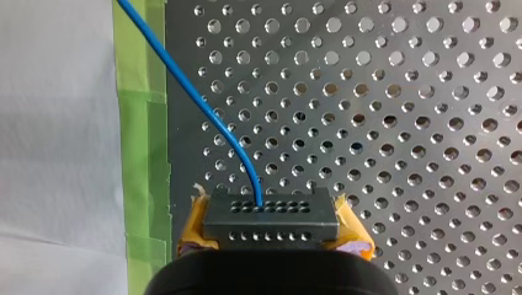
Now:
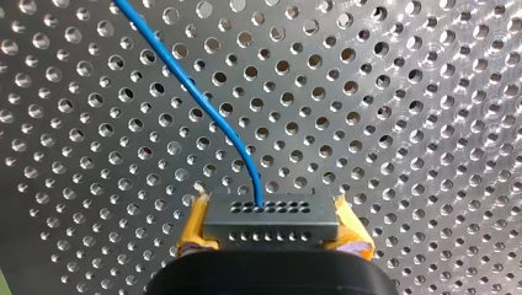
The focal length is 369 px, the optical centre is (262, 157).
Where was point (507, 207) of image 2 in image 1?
out of view
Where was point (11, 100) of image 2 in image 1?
[229, 154]
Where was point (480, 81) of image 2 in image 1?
out of view
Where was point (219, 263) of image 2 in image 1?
on the gripper
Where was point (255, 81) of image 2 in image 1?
[447, 189]
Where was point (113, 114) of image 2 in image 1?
[308, 185]
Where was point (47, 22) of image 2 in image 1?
[282, 104]
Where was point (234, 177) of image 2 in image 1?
[397, 263]
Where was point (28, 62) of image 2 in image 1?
[255, 129]
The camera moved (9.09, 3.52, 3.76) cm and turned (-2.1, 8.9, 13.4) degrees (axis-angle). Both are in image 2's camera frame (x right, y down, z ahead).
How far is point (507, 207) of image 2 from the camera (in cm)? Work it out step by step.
Match in image 1: out of view, so can't triangulate
Depth by eye ≈ 26.8 cm
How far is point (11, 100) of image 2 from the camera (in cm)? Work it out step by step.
Match in image 1: (229, 154)
Lens distortion: small
Corrected for the turn = (229, 154) rotated by (2.1, -8.9, -13.4) degrees = (169, 155)
Disparity in x = 169 - 11 = 158 px
Pixels from centre = 169 - 262 = -93 px
Depth = (focal length * move right - pixels from centre * move ahead) / disparity = (369 * 9.09 - (-93) * 3.76) / 158 = (3354.21 - (-349.68)) / 158 = 3703.89 / 158 = 23.4 cm
